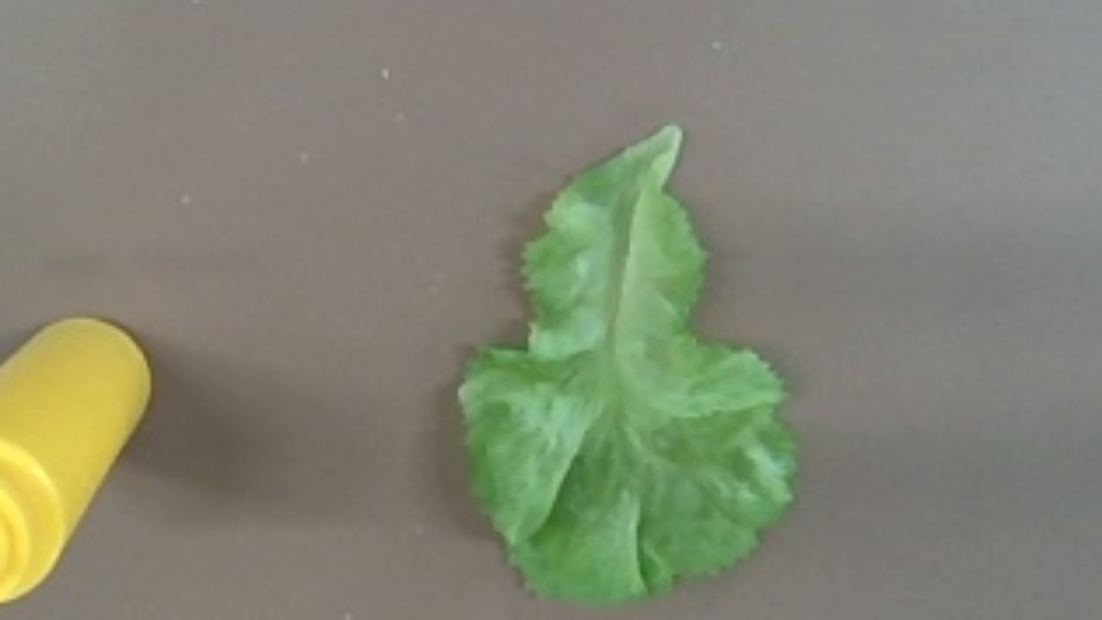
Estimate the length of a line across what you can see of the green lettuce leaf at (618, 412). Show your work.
Physical size ≈ 13.8 cm
Edge pixels: (546, 232), (685, 577)
Apparent size = sqrt((685 - 546)^2 + (577 - 232)^2) = 372 px
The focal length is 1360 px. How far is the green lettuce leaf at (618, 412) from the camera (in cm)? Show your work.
Distance from the camera = focal length * physical size / apparent size = 1360 * 13.8 / 372 = 50.5 cm
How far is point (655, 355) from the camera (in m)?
0.466
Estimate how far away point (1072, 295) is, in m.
0.482
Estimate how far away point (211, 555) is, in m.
0.501
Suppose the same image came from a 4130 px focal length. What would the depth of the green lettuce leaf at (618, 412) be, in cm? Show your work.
Distance from the camera = focal length * physical size / apparent size = 4130 * 13.8 / 372 = 153.2 cm
